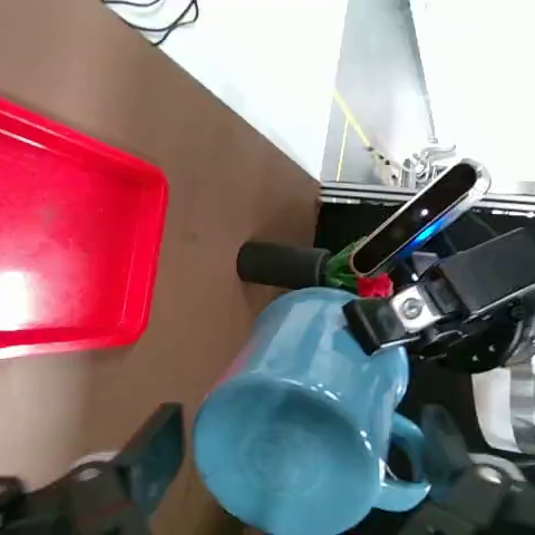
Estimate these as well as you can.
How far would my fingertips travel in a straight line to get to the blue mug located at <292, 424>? ~0.020 metres
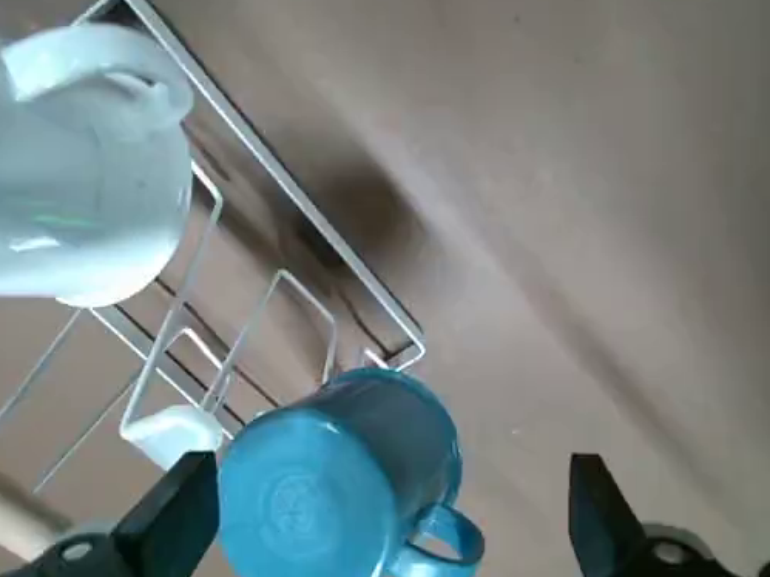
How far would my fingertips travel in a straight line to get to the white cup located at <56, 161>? ~0.112 metres
